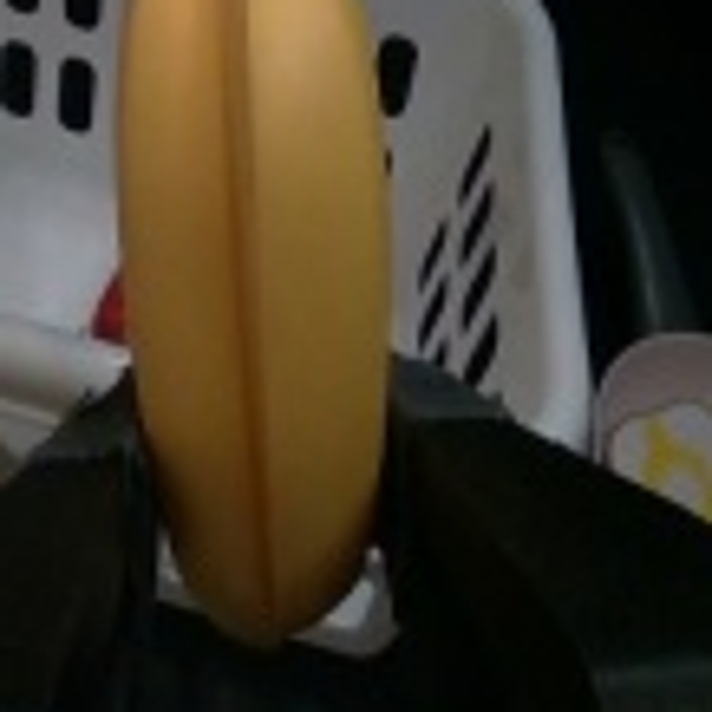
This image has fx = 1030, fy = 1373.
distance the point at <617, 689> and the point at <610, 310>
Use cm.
45.4

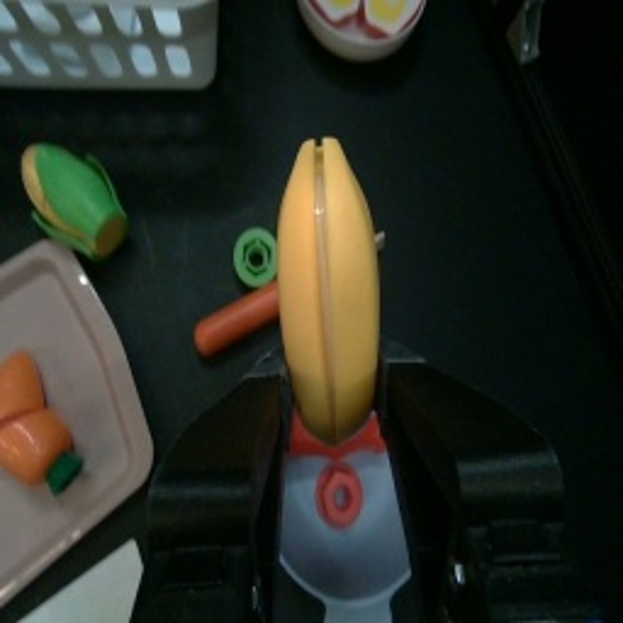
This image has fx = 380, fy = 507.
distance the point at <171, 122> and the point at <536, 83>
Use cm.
35.3

